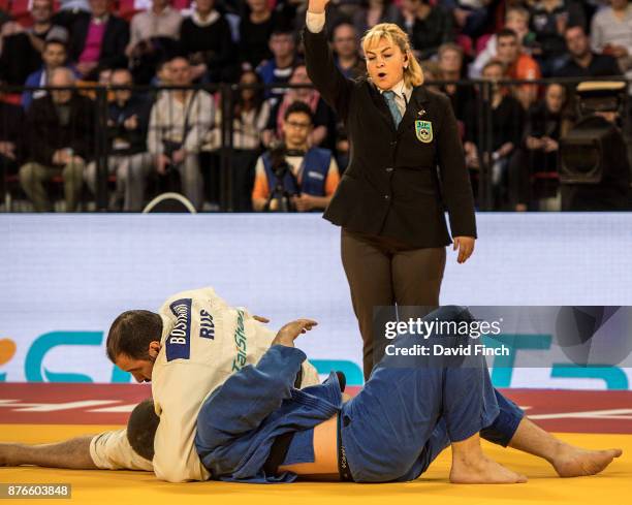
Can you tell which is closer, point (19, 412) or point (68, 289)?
point (19, 412)

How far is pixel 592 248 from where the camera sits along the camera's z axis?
1434 cm

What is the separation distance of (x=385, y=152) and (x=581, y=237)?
15.7 ft

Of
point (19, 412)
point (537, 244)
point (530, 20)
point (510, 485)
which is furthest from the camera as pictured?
point (530, 20)

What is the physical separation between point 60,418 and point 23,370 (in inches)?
112

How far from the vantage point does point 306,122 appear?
51.6 feet

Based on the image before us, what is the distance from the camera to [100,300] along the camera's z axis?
14945 millimetres

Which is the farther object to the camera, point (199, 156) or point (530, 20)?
point (530, 20)

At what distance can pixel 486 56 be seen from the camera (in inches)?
776

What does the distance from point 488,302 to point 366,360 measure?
15.0 feet

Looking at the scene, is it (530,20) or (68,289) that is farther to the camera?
(530,20)

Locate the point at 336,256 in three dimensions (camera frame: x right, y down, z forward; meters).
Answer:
(0.12, 0.03, 14.83)

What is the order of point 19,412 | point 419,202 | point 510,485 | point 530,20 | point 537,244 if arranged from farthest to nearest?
point 530,20 → point 537,244 → point 19,412 → point 419,202 → point 510,485

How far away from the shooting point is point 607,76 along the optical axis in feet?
53.4

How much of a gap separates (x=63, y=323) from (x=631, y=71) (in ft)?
18.6

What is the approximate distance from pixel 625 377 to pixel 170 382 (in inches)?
256

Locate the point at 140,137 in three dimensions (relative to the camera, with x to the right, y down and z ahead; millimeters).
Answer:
(-1242, -814, 16982)

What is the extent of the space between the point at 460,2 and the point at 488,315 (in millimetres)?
8605

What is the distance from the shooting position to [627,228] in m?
14.3

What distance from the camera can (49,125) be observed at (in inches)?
669

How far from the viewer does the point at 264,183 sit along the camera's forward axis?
15859mm

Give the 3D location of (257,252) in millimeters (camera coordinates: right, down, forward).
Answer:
(-364, 0, 14945)

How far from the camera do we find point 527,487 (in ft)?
25.9
